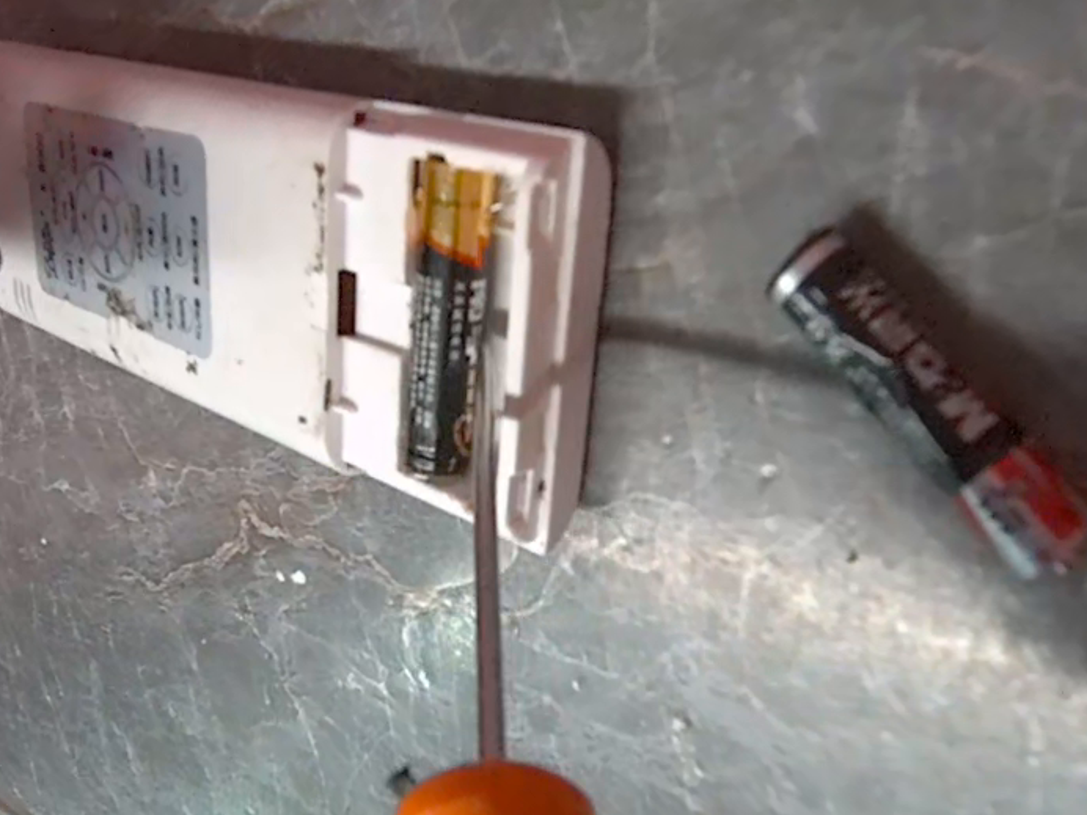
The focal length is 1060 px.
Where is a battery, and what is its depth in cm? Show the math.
Position in the image: (849, 310)
Edges: (795, 251), (1072, 560)
Size in the image = √((1072 - 795)² + (560 - 251)²) = 415 px
Physical size ≈ 4.2 cm
Depth = focal length × physical size / size in the image = 1060 × 4.2 / 415 = 10.7 cm
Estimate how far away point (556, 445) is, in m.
0.152
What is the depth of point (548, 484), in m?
0.154
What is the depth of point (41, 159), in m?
0.208
